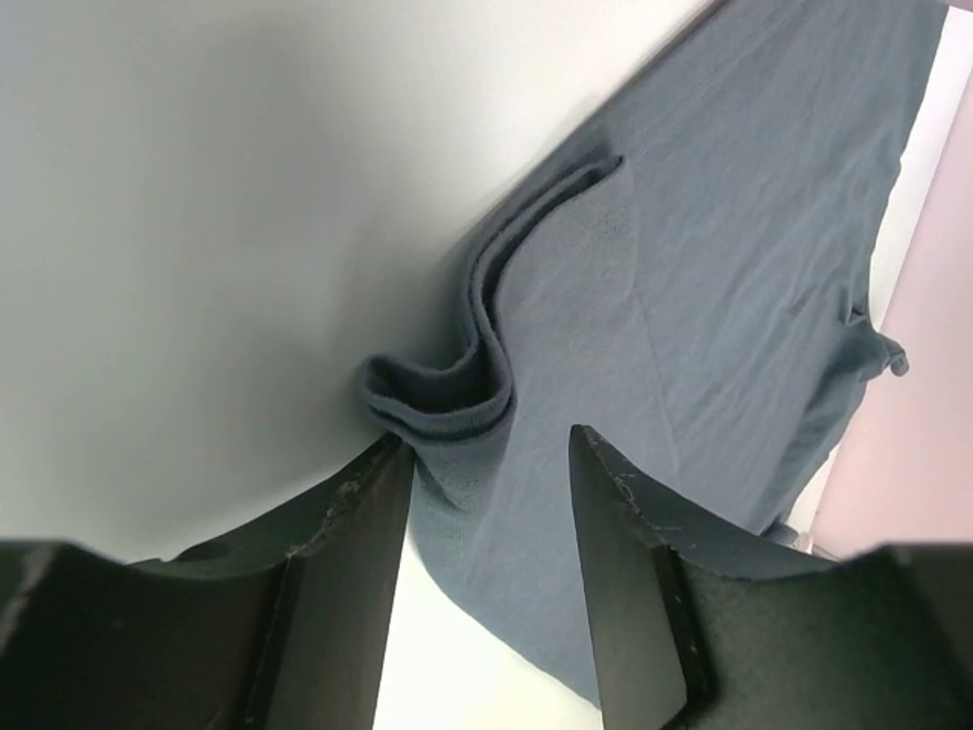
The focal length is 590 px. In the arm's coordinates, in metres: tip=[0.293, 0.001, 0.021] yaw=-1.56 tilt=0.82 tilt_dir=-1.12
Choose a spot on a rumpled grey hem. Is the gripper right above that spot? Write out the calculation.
Rumpled grey hem: at (441, 399)
Spot straight below the gripper: (478, 430)
Offset right in the picture ≈ -0.007 m
Offset up in the picture ≈ 0.011 m
Picture right, in the arm's axes = (cos(yaw), sin(yaw)) = (cos(-1.56), sin(-1.56)) = (0.011, -1.000)
Picture up, in the arm's axes = (-sin(yaw), cos(yaw)) = (1.000, 0.011)
Move = offset right * picture right + offset up * picture up = -0.007 * (0.011, -1.000) + 0.011 * (1.000, 0.011) = (0.011, 0.007) m
New position = tip + move = (0.293, 0.001) + (0.011, 0.007) = (0.304, 0.008) m
Length of the move = sqrt(0.011^2 + 0.007^2) = 0.013 m
Lined up (within 0.02 m)? 0.013 < 0.02, so yes
